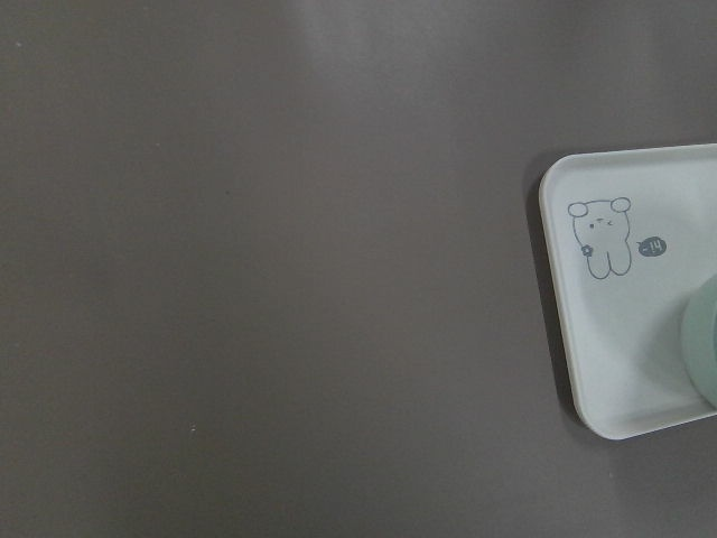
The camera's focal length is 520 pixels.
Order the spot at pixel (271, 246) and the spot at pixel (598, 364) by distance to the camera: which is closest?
the spot at pixel (271, 246)
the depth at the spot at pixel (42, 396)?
30.6 centimetres
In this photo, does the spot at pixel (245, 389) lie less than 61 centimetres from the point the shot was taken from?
yep
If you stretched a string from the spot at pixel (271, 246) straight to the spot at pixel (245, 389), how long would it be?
9.5 centimetres
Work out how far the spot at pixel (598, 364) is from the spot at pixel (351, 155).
24.7 centimetres
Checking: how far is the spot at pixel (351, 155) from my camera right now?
36.7 centimetres
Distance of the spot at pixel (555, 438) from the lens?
38.9 centimetres
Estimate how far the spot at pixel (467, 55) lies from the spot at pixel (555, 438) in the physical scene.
29.6 centimetres
